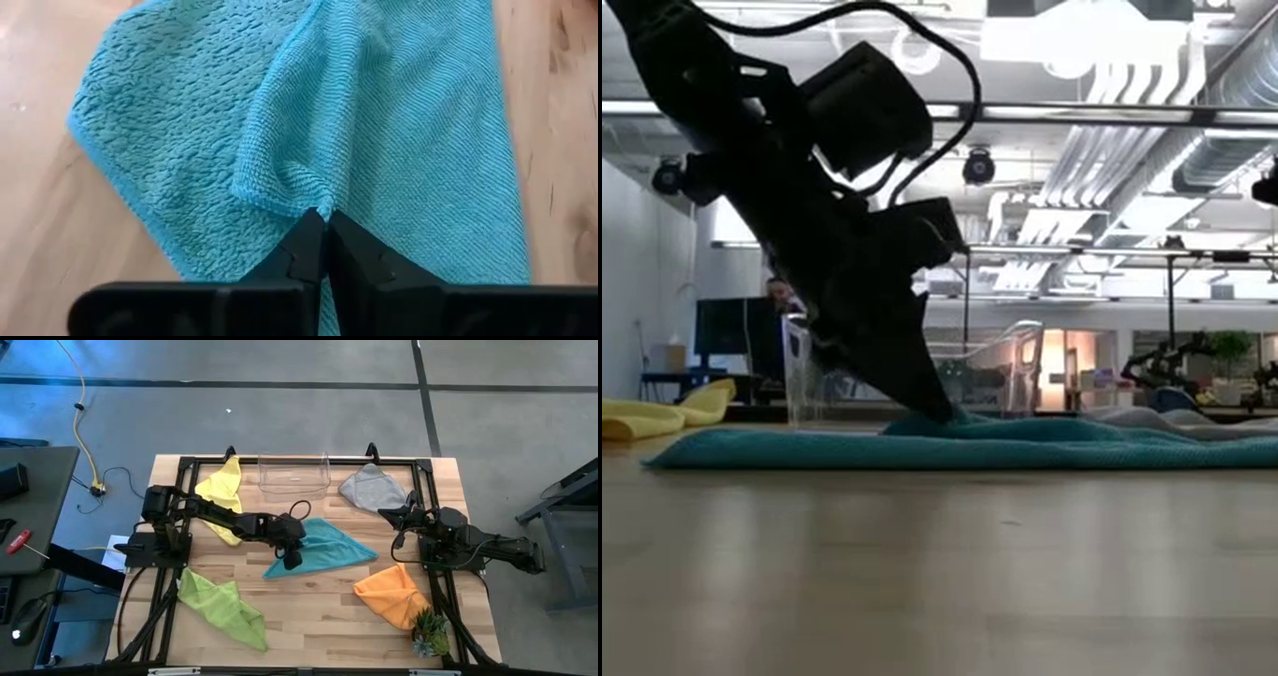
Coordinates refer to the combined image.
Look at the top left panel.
The distance between the camera and the teal blue microfiber towel near (392, 122) comes out to 0.139 m.
The depth of point (233, 56) is 0.136 m.
Of point (321, 209) and point (352, 92), the more remote from the camera is point (352, 92).
Point (258, 181) lies at a distance from the teal blue microfiber towel near (392, 122) of about 0.069 m.
The 3D distance between point (311, 199) and point (233, 56) comes to 0.073 m.
The distance between the lens and point (43, 230) is 0.111 m.
